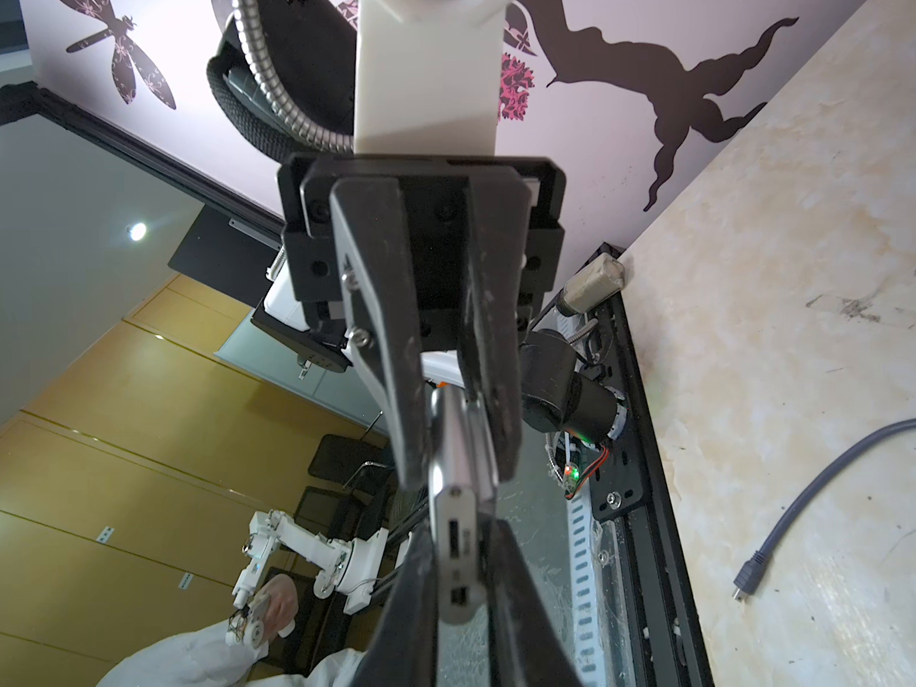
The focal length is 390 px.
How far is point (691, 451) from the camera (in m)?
0.351
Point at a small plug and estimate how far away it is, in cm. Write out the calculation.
Pixel: (750, 576)
Edges: (736, 599), (762, 554)
Size in the image = √((762 − 736)² + (599 − 554)²) = 52 px
True size ≈ 3.3 cm
Depth = focal length × true size ÷ size in the image = 390 × 3.3 ÷ 52 = 24.8 cm
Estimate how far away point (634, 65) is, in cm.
52.1
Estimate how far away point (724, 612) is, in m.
0.273
